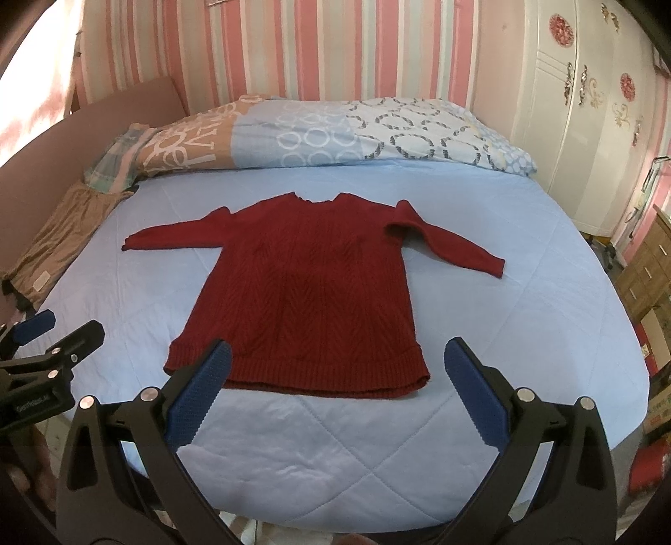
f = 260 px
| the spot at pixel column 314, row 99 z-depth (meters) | 1.55 |
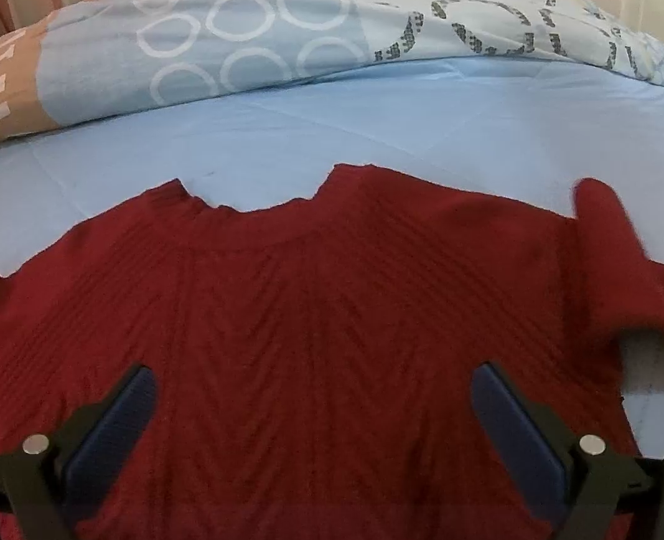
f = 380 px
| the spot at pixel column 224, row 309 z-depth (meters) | 0.22 |
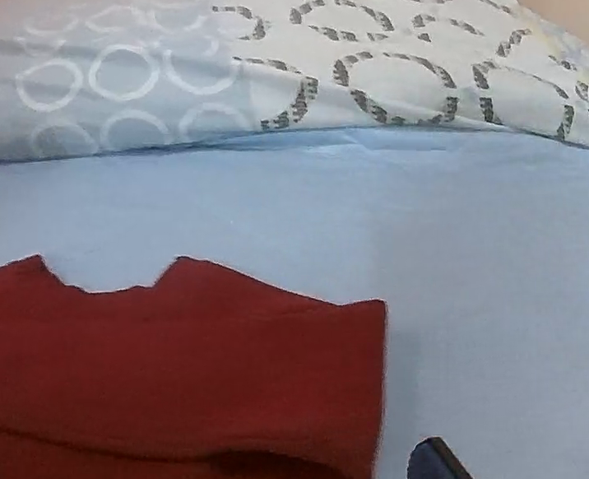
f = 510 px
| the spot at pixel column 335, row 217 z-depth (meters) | 0.54 |
